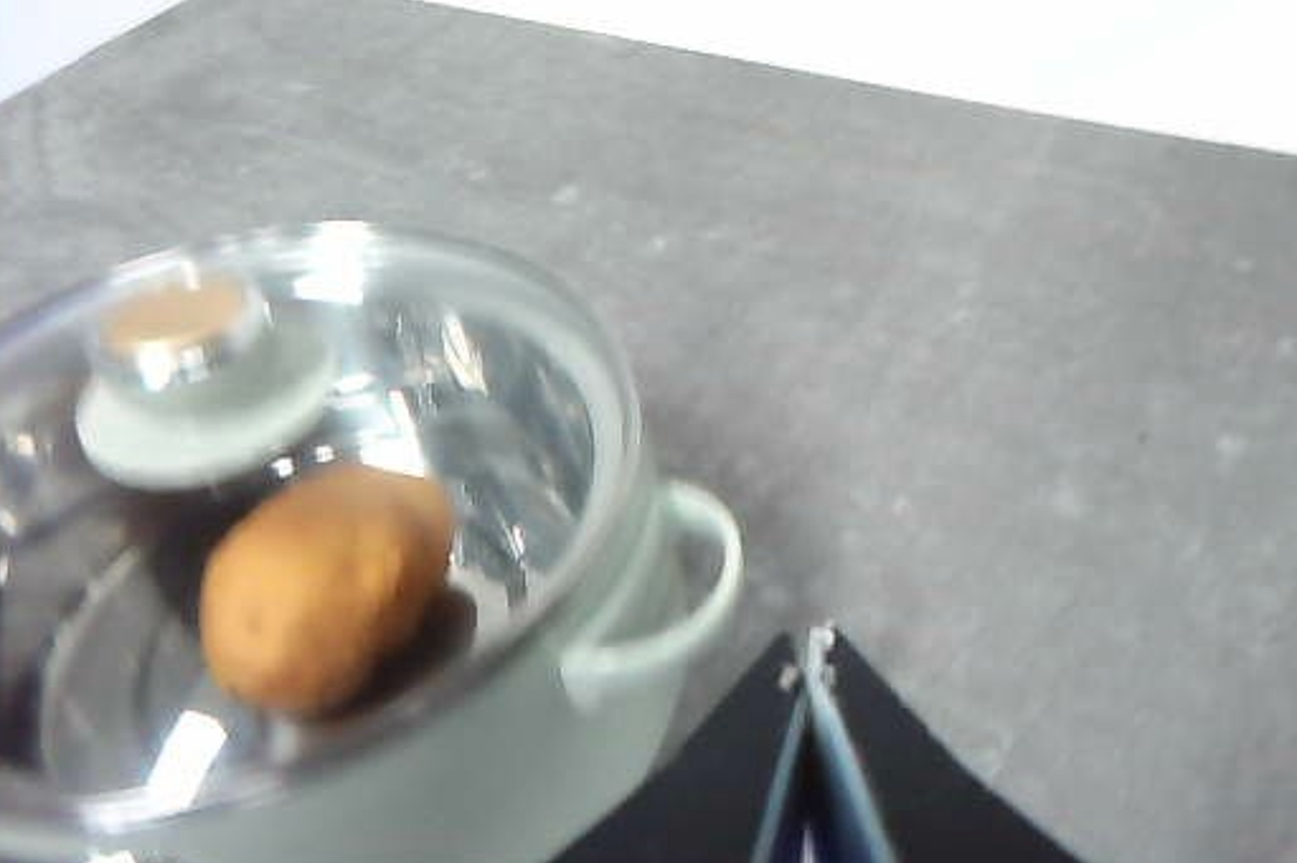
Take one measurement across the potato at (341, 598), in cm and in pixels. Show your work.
True size ~ 6.6 cm
Edge pixels: (254, 510), (397, 654)
Apparent size = sqrt((397 - 254)**2 + (654 - 510)**2) = 203 px
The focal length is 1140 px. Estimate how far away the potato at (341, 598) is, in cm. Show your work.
Depth = focal length * true size / apparent size = 1140 * 6.6 / 203 = 37.1 cm
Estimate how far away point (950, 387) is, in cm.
57.1
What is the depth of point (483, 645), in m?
0.301
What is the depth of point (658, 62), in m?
0.829
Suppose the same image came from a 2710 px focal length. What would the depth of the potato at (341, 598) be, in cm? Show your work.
Depth = focal length * true size / apparent size = 2710 * 6.6 / 203 = 88.1 cm
